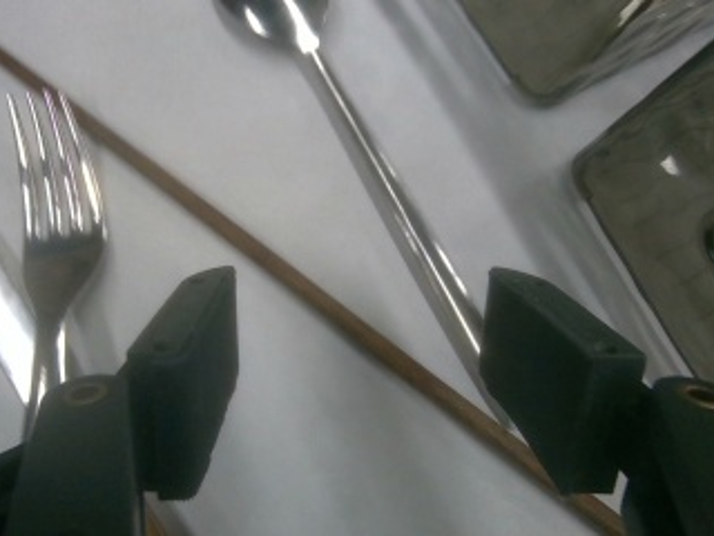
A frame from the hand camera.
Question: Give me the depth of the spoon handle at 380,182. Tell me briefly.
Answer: It's about 155 millimetres away.

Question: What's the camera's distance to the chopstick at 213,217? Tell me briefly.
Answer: 145 millimetres, roughly.

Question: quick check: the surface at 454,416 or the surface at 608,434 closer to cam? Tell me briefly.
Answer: That's the surface at 608,434.

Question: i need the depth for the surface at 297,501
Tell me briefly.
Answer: The camera is 131 millimetres from the surface at 297,501.

